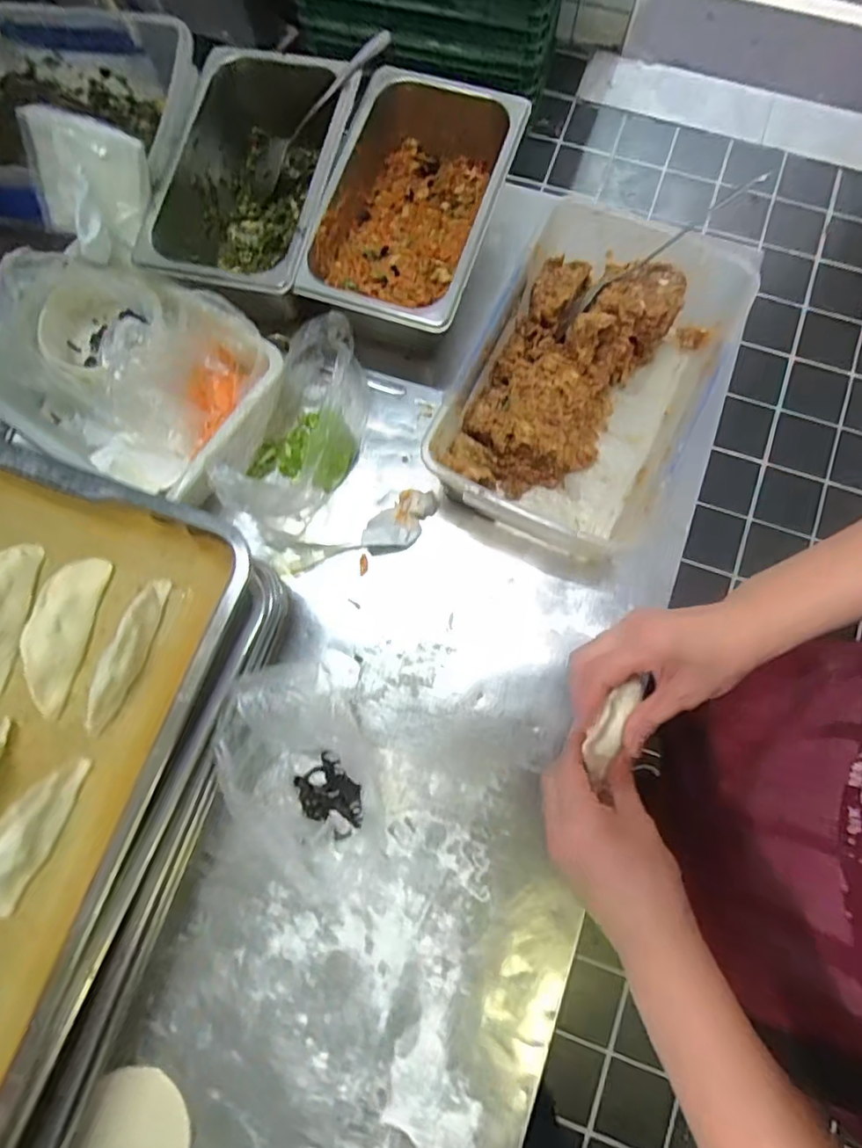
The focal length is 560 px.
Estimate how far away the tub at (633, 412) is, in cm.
53.4
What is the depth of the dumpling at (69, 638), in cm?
43.9
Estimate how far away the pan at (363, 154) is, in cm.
55.6
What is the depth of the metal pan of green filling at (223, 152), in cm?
57.9
